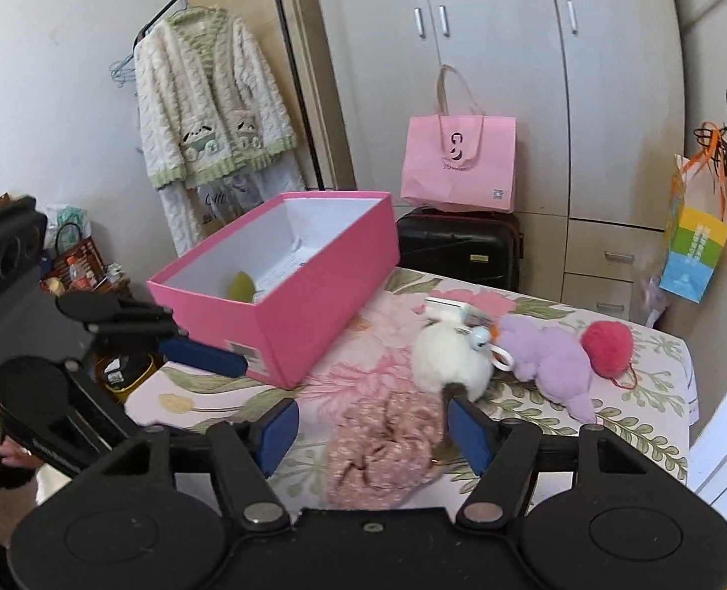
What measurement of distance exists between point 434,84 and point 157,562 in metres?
1.167

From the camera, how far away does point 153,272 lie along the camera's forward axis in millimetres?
1642

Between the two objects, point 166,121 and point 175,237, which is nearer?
point 166,121

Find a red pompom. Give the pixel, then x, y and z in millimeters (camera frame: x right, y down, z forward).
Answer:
(606, 347), at (237, 48, 305)

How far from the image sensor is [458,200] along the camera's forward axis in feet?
3.174

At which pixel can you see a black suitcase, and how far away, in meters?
[459,247], 0.966 meters

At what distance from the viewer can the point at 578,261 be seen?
104.7 cm

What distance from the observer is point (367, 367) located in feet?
1.276

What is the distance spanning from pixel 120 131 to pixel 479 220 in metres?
1.571

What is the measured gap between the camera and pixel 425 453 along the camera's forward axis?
25.7cm

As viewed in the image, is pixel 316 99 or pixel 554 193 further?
pixel 316 99

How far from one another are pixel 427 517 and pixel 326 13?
1326 millimetres

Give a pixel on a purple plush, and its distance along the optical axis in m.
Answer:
[551, 362], 0.292 m

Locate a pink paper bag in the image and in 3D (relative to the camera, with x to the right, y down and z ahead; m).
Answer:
(459,162), at (0.258, -0.362, 0.946)

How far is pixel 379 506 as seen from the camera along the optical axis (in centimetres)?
24.2

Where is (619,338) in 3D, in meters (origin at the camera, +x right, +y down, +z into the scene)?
(0.254, 0.039, 0.305)

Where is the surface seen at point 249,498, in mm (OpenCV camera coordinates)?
(-21, 37, 59)

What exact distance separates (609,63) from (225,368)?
110.7cm

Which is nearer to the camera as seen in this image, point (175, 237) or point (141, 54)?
point (141, 54)

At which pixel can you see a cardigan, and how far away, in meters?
(212,98), 1.100 meters

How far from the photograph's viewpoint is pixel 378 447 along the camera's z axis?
0.874 feet

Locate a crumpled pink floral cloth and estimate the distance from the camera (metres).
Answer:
(381, 447), 0.266 metres

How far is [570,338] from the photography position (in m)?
0.311
